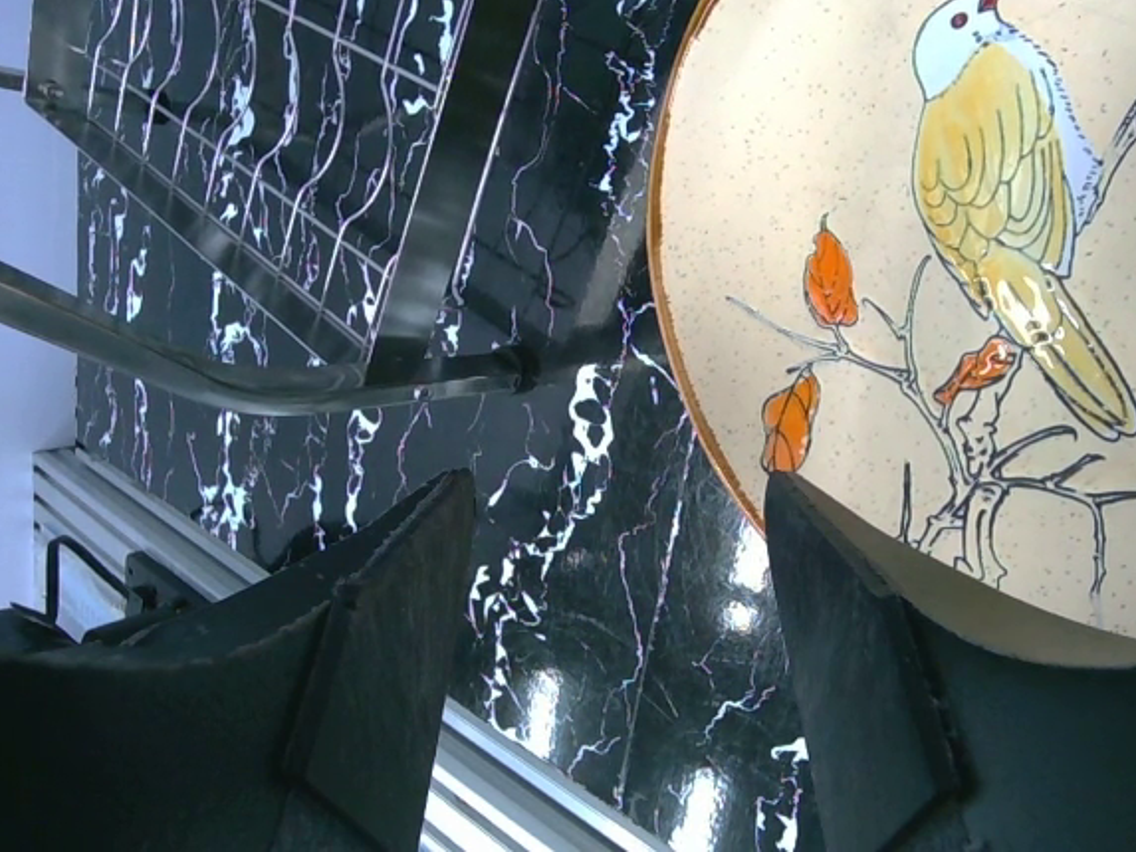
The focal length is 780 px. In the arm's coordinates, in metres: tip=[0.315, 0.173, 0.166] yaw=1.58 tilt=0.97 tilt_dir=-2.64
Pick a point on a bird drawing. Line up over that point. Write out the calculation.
Bird drawing: pixel (1008, 167)
Spot straight below the gripper: (768, 445)
Gap right in the picture: about 0.057 m
Gap up in the picture: about 0.065 m
Picture right, in the arm's axes = (cos(yaw), sin(yaw)) = (cos(1.58), sin(1.58)) = (-0.009, 1.000)
Picture up, in the arm's axes = (-sin(yaw), cos(yaw)) = (-1.000, -0.009)
Move = gap right * picture right + gap up * picture up = 0.057 * (-0.009, 1.000) + 0.065 * (-1.000, -0.009) = (-0.066, 0.056) m
Goal = tip + move = (0.315, 0.173) + (-0.066, 0.056) = (0.249, 0.229) m
Length of the move = sqrt((-0.066)^2 + 0.056^2) = 0.087 m
Lined up before the move (within 0.02 m)? 0.087 >= 0.02, so no
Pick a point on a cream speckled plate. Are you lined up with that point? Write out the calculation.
Cream speckled plate: pixel (950, 228)
Spot straight below the gripper: (768, 445)
Gap right in the picture: about 0.044 m
Gap up in the picture: about 0.053 m
Picture right, in the arm's axes = (cos(yaw), sin(yaw)) = (cos(1.58), sin(1.58)) = (-0.009, 1.000)
Picture up, in the arm's axes = (-sin(yaw), cos(yaw)) = (-1.000, -0.009)
Move = gap right * picture right + gap up * picture up = 0.044 * (-0.009, 1.000) + 0.053 * (-1.000, -0.009) = (-0.053, 0.044) m
Goal = tip + move = (0.315, 0.173) + (-0.053, 0.044) = (0.262, 0.217) m
Length of the move = sqrt((-0.053)^2 + 0.044^2) = 0.069 m
Lined up (within 0.02 m)? 0.069 >= 0.02, so no
